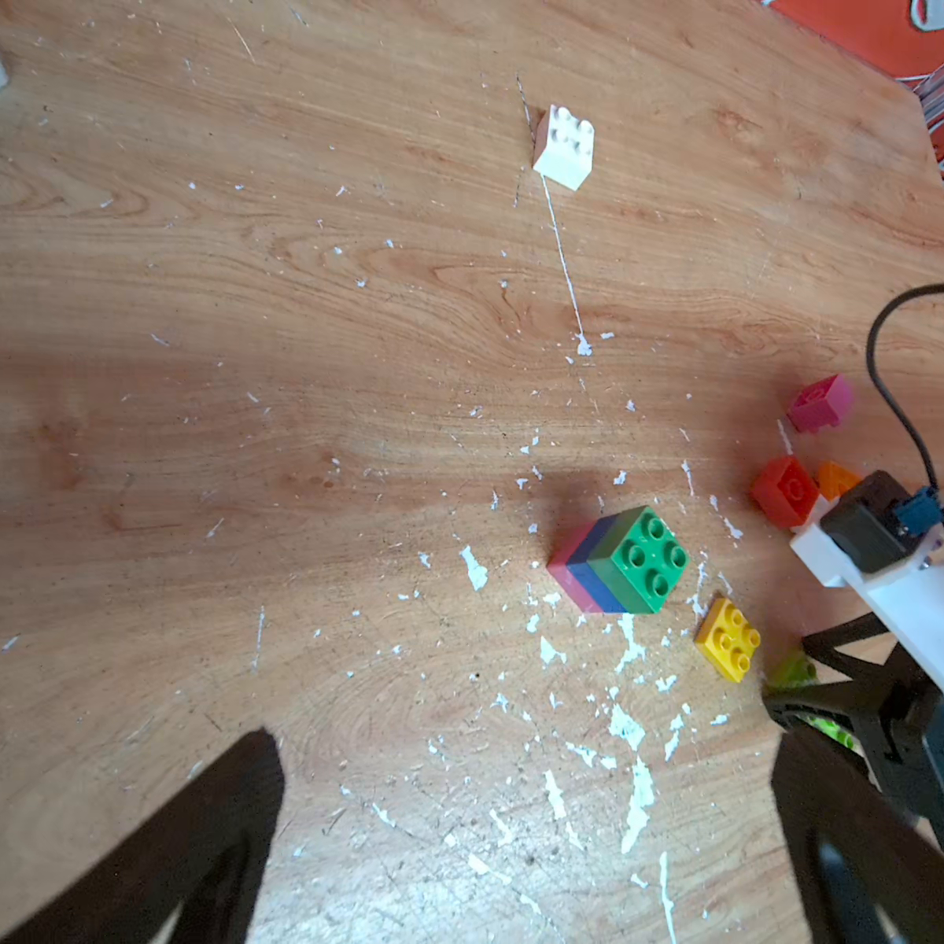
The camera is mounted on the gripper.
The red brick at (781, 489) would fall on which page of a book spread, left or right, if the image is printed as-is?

Right

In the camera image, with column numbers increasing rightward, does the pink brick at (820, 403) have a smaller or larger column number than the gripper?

Larger

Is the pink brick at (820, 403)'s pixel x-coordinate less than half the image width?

No

